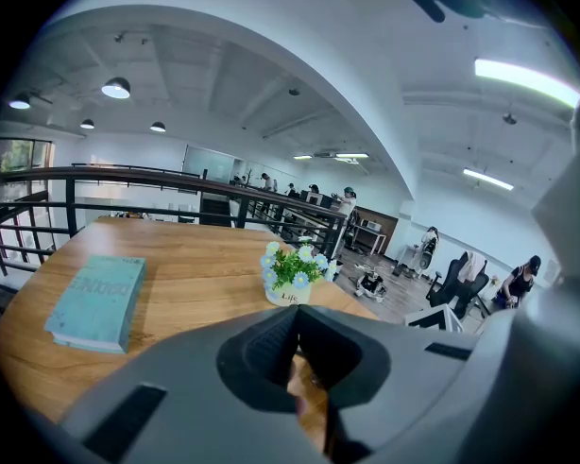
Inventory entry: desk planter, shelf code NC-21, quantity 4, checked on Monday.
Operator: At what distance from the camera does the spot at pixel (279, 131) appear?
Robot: Approximately 14.4ft.
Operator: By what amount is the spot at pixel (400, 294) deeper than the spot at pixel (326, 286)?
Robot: 5.0ft farther.
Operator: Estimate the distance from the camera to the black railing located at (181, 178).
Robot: The camera is 2.4ft from the black railing located at (181, 178).
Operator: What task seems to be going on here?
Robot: A gripper seems to be getting ready to handle items on a table.
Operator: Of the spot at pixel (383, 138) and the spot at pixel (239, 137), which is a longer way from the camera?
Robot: It's the spot at pixel (239, 137).
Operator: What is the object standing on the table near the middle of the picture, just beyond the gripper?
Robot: a small pot of flowers
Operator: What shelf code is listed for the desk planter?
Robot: The desk planter's shelf code is NC-21.
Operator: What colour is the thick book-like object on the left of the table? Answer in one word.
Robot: Teal
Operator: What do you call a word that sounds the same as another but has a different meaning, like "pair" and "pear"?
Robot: a homophone
